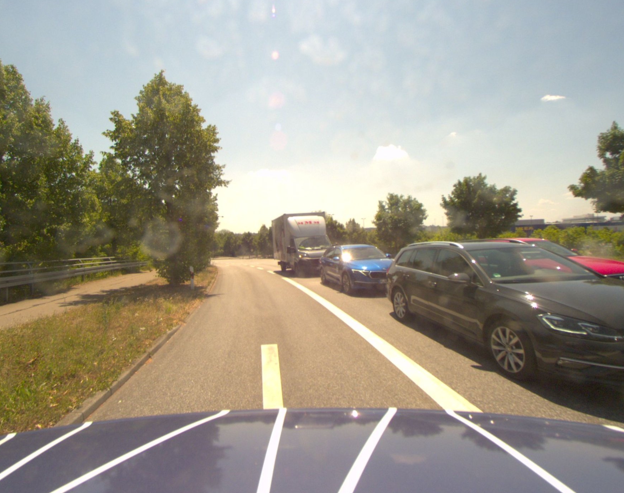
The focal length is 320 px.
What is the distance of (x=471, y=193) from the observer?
3541 centimetres

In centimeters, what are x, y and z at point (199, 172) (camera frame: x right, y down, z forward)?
(-433, -282, 1205)

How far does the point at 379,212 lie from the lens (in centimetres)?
4682

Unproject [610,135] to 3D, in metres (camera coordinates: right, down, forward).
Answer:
(18.35, -6.85, 21.93)

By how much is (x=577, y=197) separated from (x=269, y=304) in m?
22.6

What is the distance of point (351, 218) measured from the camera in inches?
2747

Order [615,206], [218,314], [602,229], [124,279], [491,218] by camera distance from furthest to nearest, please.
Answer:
[602,229] → [491,218] → [615,206] → [124,279] → [218,314]

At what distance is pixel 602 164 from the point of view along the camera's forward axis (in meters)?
21.7

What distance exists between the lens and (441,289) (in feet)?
15.8

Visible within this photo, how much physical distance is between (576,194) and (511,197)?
1277 cm

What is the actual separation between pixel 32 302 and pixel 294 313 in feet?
28.9

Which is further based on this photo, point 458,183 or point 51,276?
point 458,183

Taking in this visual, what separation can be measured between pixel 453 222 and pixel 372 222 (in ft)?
37.3

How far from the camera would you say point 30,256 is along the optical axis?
1158 centimetres

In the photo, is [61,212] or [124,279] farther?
[124,279]

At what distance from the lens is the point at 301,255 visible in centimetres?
1571

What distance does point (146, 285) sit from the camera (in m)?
14.1

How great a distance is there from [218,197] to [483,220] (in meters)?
26.5

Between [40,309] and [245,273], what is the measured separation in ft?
41.8

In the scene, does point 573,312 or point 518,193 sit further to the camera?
point 518,193

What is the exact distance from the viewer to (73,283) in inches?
530

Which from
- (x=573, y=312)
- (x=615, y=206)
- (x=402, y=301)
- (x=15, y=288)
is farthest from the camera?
(x=615, y=206)

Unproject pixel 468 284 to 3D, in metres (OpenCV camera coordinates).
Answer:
(2.81, 0.70, 6.22)
